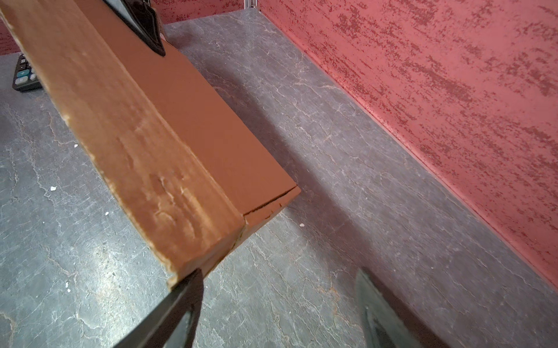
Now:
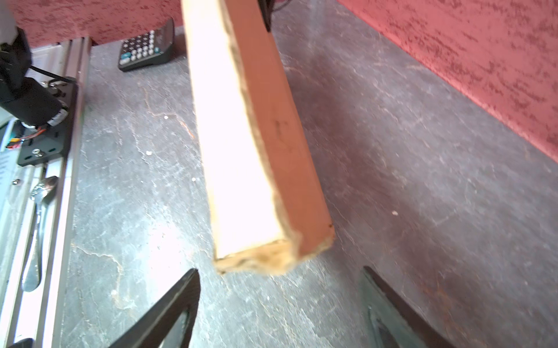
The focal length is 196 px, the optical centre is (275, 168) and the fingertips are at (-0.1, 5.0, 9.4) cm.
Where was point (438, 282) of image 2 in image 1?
[331, 281]
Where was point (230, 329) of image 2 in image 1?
out of view
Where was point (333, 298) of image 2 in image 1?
[243, 312]
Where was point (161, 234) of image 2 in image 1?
[65, 279]
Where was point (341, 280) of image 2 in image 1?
[252, 294]
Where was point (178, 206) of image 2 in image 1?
[87, 245]
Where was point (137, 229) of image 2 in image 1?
[37, 277]
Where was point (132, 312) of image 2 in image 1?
out of view
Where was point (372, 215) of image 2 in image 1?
[282, 229]
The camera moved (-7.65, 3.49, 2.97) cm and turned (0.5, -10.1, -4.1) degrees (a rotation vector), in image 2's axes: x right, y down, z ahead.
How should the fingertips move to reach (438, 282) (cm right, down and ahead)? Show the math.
In image 1: (331, 281)
Lens distortion: small
Corrected for the turn = (331, 281) rotated by (-0.5, 10.1, 4.1) degrees = (362, 296)
Parallax in x = 362 − 438 = -76 px
Pixels from centre = 362 − 275 = 87 px
Depth = (focal length × move right − pixels from centre × move ahead) / parallax = (196 × (-7.65) − 87 × 2.97) / (-76) = (-1499.4 − 258.39) / (-76) = -1757.79 / (-76) = 23.1 cm
Right of the camera ≈ 19.2 cm
Down from the camera ≈ 12.5 cm
Offset = (right, down, depth) − fingertips = (19.2, 12.5, 23.1) − (-0.1, 5.0, 9.4) = (19.3, 7.5, 13.7) cm
Would the fingertips close on that exact spot? no
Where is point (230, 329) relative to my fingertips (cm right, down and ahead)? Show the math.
In image 1: out of view, so can't triangulate
Depth ≈ 21.6 cm
Right of the camera ≈ -5.0 cm
Down from the camera ≈ 16.7 cm
Offset = (right, down, depth) − fingertips = (-5.0, 16.7, 21.6) − (-0.1, 5.0, 9.4) = (-4.9, 11.7, 12.2) cm
Would the fingertips close on that exact spot? no
